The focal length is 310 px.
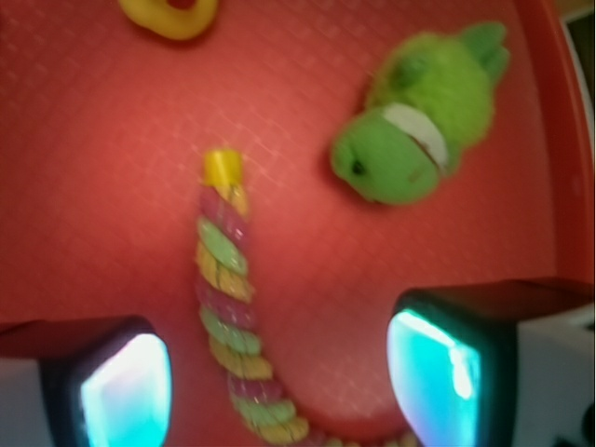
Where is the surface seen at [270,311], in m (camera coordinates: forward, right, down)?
(0.120, -0.005, 0.033)

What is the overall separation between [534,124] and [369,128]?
106 mm

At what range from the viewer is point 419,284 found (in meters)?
0.132

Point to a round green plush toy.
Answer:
[419, 131]

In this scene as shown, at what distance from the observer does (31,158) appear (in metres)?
0.100

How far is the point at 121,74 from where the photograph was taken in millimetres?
103

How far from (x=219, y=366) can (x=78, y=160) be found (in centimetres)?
9.1

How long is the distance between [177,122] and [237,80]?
0.087 feet

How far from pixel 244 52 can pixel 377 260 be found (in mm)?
96

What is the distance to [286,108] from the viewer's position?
0.378ft

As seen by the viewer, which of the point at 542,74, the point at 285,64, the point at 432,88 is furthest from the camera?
the point at 542,74

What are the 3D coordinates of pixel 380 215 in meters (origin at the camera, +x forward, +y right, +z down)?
(0.126, 0.040, -0.005)

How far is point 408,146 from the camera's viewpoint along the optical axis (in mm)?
93

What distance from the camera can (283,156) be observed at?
11.7 centimetres

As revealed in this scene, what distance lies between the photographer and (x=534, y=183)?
0.140 metres

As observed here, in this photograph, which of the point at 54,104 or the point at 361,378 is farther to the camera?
the point at 361,378

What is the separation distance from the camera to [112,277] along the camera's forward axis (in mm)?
108

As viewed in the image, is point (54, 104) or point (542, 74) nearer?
point (54, 104)

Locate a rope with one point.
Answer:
(222, 168)
